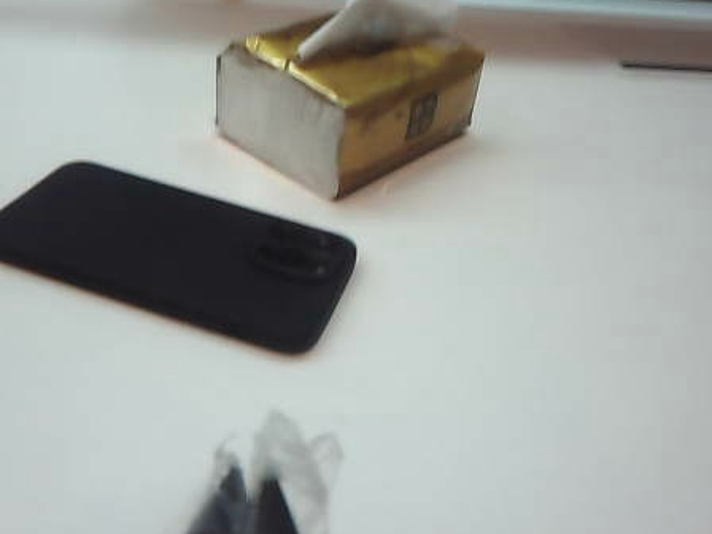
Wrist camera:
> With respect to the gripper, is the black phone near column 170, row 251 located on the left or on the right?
left
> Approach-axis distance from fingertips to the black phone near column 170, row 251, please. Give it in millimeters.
212 millimeters
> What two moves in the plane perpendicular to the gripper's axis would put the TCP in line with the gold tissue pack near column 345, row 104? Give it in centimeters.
right 2.0 centimeters and down 4.9 centimeters
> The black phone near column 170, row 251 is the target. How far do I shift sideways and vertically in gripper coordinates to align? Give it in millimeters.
left 60 millimeters and down 95 millimeters
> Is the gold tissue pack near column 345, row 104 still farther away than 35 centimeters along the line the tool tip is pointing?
no
